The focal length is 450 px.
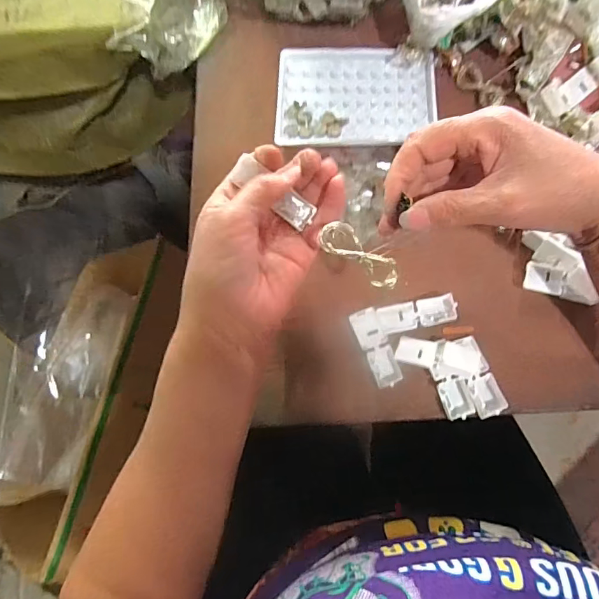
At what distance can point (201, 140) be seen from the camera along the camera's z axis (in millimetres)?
388

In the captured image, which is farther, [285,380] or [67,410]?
[67,410]

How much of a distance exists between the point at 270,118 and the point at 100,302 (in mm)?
596

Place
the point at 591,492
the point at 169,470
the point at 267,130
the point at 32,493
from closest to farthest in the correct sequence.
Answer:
1. the point at 169,470
2. the point at 267,130
3. the point at 32,493
4. the point at 591,492

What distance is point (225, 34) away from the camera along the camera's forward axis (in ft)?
1.38

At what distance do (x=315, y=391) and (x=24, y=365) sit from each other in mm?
681

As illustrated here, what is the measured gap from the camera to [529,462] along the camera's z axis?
463mm

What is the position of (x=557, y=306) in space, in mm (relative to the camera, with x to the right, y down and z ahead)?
(188, 5, 306)

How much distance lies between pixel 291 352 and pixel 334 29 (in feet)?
0.97

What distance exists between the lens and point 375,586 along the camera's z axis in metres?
0.22

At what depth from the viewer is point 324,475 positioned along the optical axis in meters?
0.53

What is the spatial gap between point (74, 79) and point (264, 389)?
0.33m

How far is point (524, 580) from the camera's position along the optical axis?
22.4 centimetres

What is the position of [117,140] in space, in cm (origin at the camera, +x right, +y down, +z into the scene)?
(-20.0, -17.7, 53.3)

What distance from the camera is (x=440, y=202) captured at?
24.2 centimetres

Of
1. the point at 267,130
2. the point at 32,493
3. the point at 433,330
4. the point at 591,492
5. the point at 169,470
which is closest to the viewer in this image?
the point at 169,470

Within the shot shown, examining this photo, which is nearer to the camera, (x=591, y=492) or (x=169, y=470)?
(x=169, y=470)

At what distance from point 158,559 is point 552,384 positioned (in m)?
0.27

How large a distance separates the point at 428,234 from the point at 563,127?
13.7 cm

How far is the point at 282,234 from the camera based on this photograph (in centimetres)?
29.5

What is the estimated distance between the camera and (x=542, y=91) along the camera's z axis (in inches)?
13.47

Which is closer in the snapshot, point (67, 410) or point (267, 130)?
point (267, 130)

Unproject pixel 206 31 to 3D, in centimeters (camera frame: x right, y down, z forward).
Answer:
(-8.0, -23.9, 42.1)
